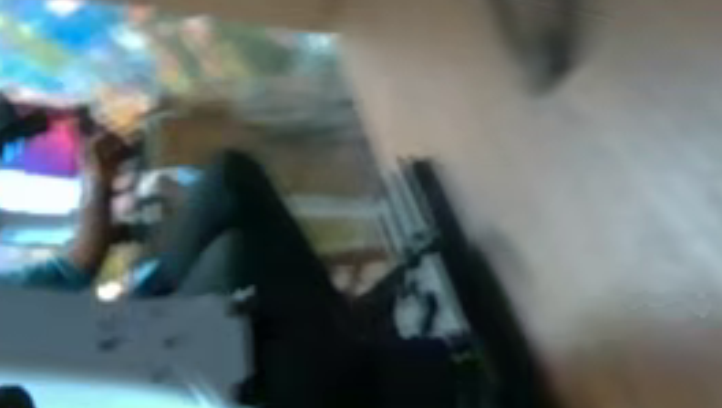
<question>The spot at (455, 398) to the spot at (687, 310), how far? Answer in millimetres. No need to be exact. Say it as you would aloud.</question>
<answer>one hundred fifty millimetres</answer>
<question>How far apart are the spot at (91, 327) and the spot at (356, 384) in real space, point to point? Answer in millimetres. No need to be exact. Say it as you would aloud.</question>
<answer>one hundred thirty-three millimetres</answer>
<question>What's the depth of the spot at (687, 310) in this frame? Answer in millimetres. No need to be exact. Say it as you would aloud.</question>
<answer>three hundred ninety-eight millimetres</answer>
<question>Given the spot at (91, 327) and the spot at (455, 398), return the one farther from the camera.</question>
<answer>the spot at (455, 398)</answer>
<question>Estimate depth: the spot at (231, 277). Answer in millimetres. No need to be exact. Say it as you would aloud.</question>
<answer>four hundred sixty-one millimetres</answer>
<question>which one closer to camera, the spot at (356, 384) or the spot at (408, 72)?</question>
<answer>the spot at (356, 384)</answer>
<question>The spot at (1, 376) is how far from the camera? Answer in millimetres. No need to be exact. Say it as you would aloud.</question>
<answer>three hundred eighty-three millimetres</answer>
